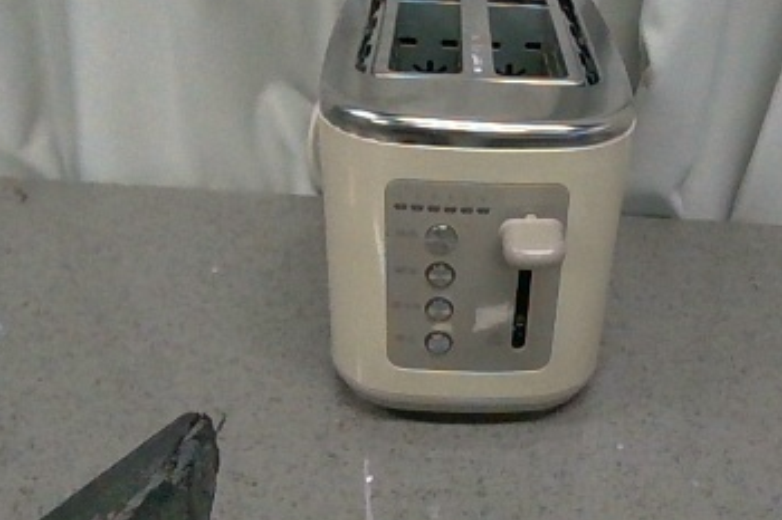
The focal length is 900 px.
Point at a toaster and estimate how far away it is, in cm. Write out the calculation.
Position in the image: (474, 123)
Edge pixels: (325, 191), (622, 191)
Apparent size = 622 - 325 = 297 px
Actual size ≈ 14.0 cm
Distance from the camera = focal length * actual size / apparent size = 900 * 14.0 / 297 = 42.4 cm
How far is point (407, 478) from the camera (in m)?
0.46
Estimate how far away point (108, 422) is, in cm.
48.1
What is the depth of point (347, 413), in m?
0.50
